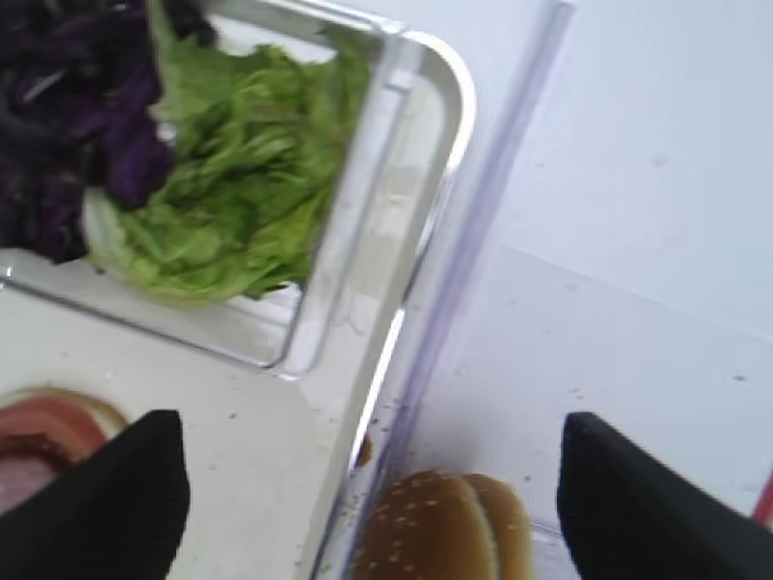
- the tray @ x=275, y=332 sideways distance from gripper: left by 1.8 inches
- end effector approach offset of the tray @ x=275, y=332: 6.5 inches
